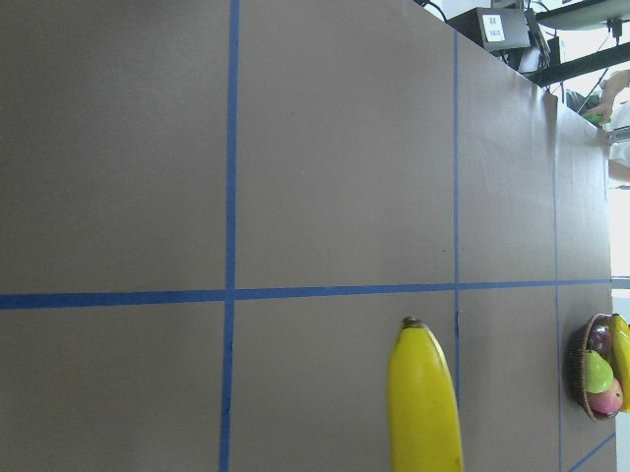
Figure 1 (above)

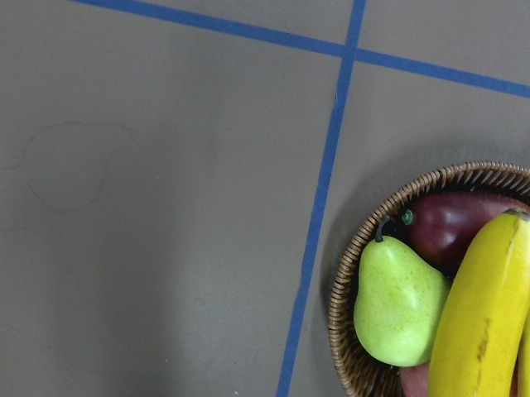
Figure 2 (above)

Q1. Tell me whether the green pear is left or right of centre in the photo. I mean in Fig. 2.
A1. right

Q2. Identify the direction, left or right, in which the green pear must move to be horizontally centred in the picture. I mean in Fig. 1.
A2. left

